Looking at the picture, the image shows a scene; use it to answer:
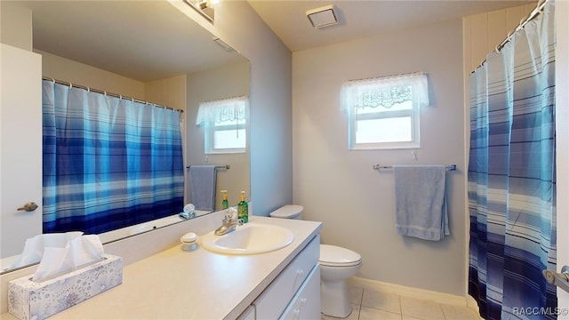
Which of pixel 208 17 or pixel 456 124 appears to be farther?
pixel 456 124

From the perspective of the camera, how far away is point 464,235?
1899 millimetres

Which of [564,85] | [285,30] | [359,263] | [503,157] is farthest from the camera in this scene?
[285,30]

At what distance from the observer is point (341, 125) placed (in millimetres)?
2262

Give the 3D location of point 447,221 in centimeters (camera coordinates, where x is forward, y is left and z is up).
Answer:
(193, -132, -50)

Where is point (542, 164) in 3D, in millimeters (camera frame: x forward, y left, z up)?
(1002, -1084, -21)

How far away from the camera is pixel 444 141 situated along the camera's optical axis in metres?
1.95

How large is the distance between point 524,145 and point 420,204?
0.98m

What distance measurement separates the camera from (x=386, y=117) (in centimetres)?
217

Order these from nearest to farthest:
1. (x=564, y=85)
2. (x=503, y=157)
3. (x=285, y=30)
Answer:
(x=564, y=85) → (x=503, y=157) → (x=285, y=30)

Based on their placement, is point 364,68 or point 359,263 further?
point 364,68

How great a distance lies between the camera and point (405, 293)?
80.8 inches

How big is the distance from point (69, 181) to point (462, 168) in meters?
2.39

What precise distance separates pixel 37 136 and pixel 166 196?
516 millimetres

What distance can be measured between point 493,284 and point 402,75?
159cm

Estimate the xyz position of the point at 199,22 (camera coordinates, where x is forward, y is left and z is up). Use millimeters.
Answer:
(1275, 453, 734)

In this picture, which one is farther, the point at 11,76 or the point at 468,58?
the point at 468,58

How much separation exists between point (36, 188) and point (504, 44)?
7.12 ft

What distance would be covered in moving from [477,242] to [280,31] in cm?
216

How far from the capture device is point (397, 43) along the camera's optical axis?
208 centimetres

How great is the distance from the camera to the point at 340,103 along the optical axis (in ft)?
7.39

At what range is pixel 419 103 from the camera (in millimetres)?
2010

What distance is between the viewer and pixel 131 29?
991 mm
